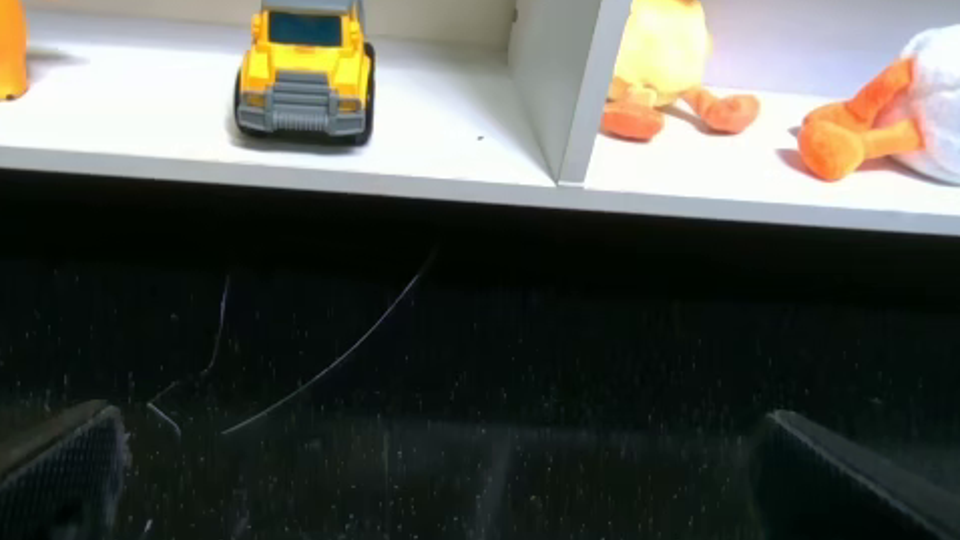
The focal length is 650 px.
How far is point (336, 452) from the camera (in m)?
0.28
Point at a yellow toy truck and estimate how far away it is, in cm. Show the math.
Pixel: (306, 77)
Opposite edges: (254, 44), (374, 54)
Size in the image = sqrt((374 - 254)**2 + (54 - 44)**2) = 120 px
Real size ~ 5.5 cm
Distance = focal length * real size / size in the image = 650 * 5.5 / 120 = 29.8 cm
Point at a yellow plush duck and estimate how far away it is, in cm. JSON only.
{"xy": [663, 53], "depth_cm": 33.8}
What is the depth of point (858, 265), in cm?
45.0
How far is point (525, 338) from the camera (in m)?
0.36
